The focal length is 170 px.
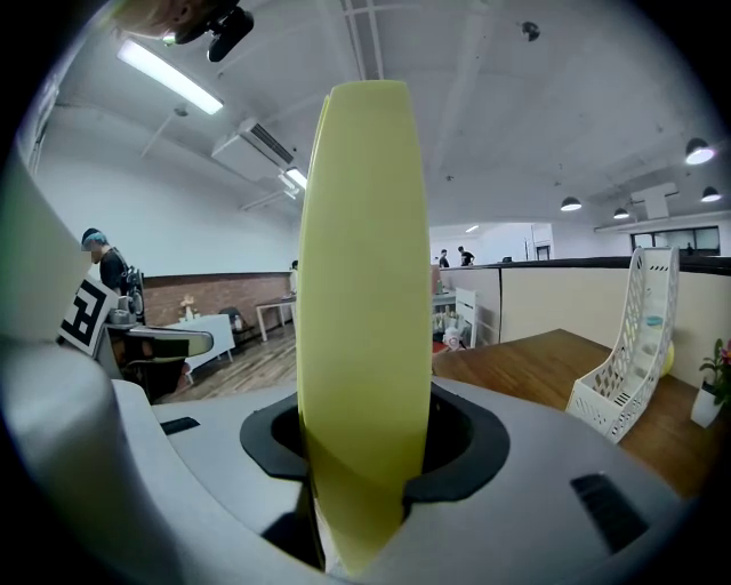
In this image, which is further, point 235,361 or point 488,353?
point 235,361

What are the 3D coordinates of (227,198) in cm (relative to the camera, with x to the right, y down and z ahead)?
(-283.2, -179.0, 249.2)

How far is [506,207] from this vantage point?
331.2 centimetres

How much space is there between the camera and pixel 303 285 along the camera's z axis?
0.064 metres

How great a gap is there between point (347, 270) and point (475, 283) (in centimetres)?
156.0

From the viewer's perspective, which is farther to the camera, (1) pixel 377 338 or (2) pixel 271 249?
(2) pixel 271 249

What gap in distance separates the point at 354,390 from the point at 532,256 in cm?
599.7

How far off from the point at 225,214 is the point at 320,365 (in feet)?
13.147

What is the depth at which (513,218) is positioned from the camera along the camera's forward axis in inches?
131.47

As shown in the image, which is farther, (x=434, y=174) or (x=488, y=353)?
(x=434, y=174)

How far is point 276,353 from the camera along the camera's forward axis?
8.026 ft

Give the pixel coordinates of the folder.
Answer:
(366, 286)

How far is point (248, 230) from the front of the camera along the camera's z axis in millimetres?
3124

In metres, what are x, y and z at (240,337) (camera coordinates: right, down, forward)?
(-2.581, 0.912, 2.770)

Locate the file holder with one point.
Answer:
(634, 344)

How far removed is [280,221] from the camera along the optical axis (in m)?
4.134

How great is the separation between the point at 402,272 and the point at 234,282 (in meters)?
3.894

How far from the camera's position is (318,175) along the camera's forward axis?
69 millimetres

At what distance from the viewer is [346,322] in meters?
0.063
